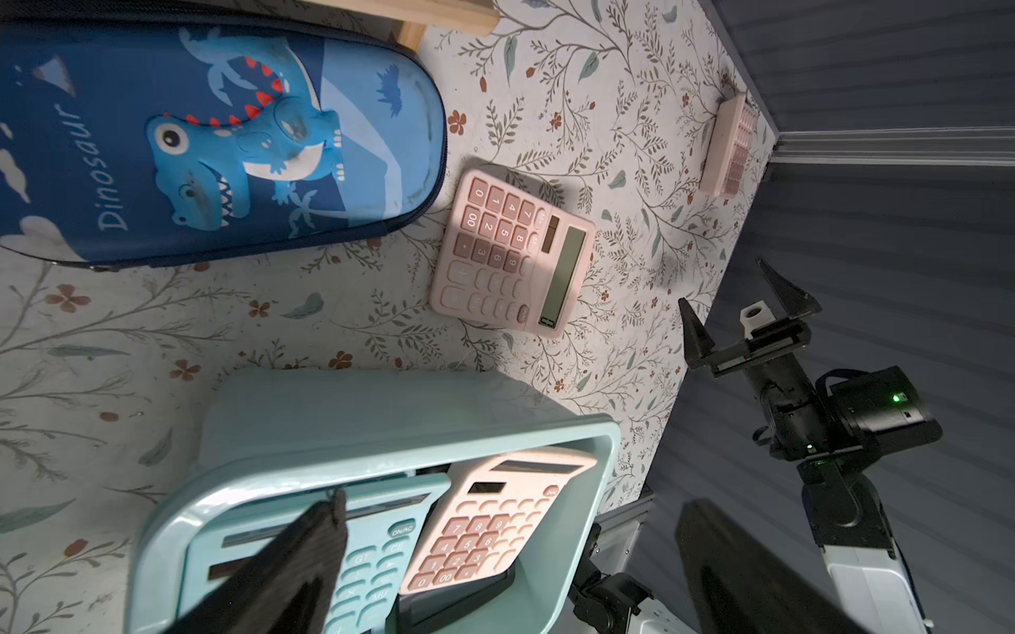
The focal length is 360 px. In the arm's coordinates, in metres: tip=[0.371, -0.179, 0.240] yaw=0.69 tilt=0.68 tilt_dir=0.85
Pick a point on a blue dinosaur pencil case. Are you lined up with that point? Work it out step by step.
Blue dinosaur pencil case: at (202, 133)
Spot straight below the gripper: (315, 299)
Error right in the picture: about -0.041 m
Error up in the picture: about 0.098 m
Picture right, in the arm's axes = (cos(yaw), sin(yaw)) = (cos(0.69), sin(0.69)) = (0.771, 0.637)
Picture up, in the arm's axes = (-sin(yaw), cos(yaw)) = (-0.637, 0.771)
Move = error right * picture right + error up * picture up = -0.041 * (0.771, 0.637) + 0.098 * (-0.637, 0.771) = (-0.094, 0.049) m
Target = tip + move = (0.371, -0.179) + (-0.094, 0.049) = (0.277, -0.130) m
Length of the move = sqrt((-0.094)^2 + 0.049^2) = 0.106 m
Lined up (within 0.02 m)? 0.106 >= 0.02, so no
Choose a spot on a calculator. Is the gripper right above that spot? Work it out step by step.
Calculator: at (516, 252)
Spot straight below the gripper: (315, 299)
Error right in the picture: about 0.165 m
Error up in the picture: about 0.015 m
Picture right, in the arm's axes = (cos(yaw), sin(yaw)) = (cos(0.69), sin(0.69)) = (0.771, 0.637)
Picture up, in the arm's axes = (-sin(yaw), cos(yaw)) = (-0.637, 0.771)
Move = error right * picture right + error up * picture up = 0.165 * (0.771, 0.637) + 0.015 * (-0.637, 0.771) = (0.118, 0.117) m
Target = tip + move = (0.371, -0.179) + (0.118, 0.117) = (0.489, -0.062) m
Length of the move = sqrt(0.118^2 + 0.117^2) = 0.166 m
Lined up (within 0.02 m)? 0.166 >= 0.02, so no
